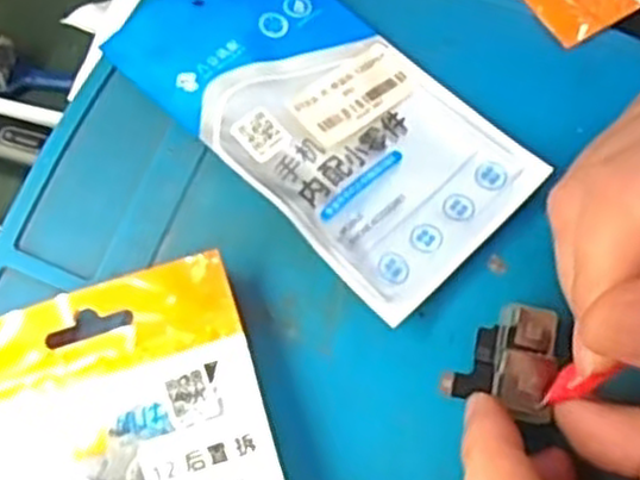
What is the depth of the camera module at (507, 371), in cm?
23.0
